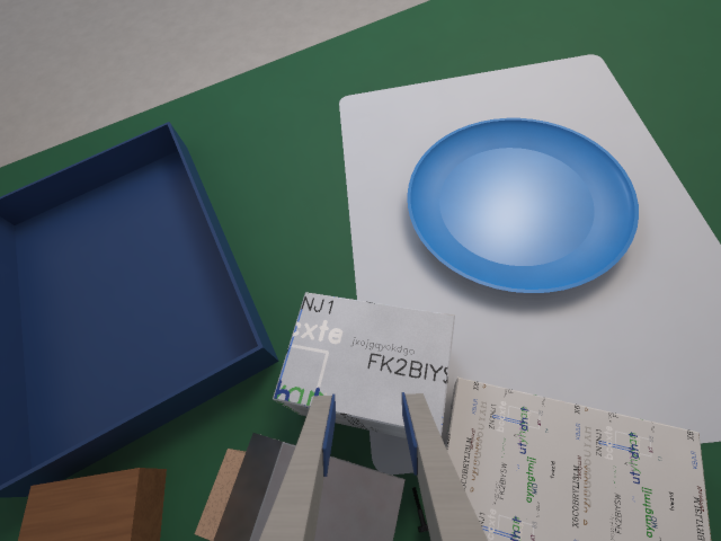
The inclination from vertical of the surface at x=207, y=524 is 90°.
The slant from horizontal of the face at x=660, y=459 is 0°.
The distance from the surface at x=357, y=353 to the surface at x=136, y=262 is 22.7cm.
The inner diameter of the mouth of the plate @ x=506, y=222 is 16.4cm.
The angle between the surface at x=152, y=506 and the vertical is 0°.
